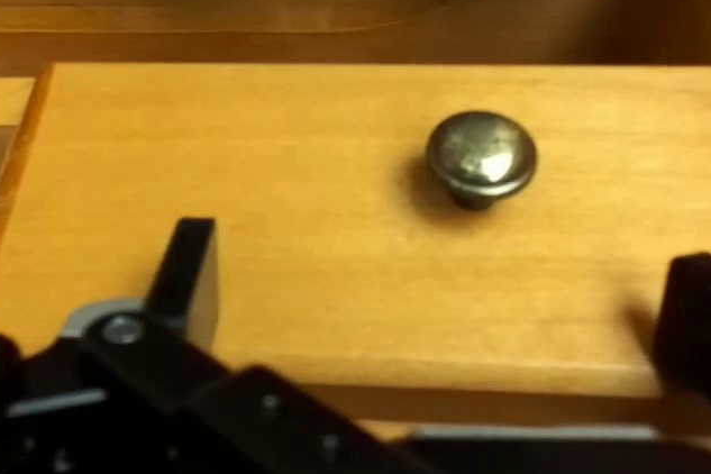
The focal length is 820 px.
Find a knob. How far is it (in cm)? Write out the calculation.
Location: (479, 145)
Opposite edges: (437, 178), (526, 132)
Size in pixels = √((526 - 437)² + (178 - 132)²) = 100 px
True size ≈ 2.0 cm
Depth = focal length · true size / size in pixels = 820 · 2.0 / 100 = 16.4 cm
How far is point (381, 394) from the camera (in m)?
0.153
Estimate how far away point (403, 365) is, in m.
0.153
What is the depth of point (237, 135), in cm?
19.2
